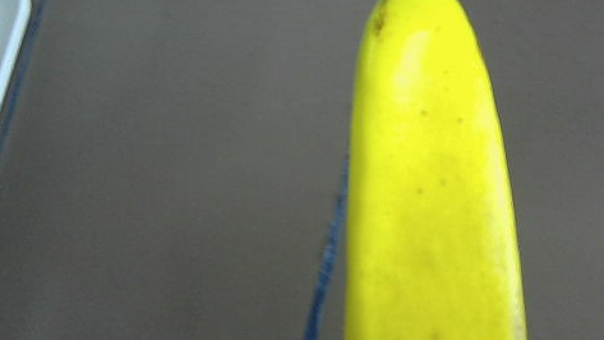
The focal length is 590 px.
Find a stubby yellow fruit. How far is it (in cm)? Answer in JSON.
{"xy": [436, 309], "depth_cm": 11.3}
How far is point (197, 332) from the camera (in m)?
0.433
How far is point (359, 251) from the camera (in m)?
0.122
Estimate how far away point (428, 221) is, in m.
0.119
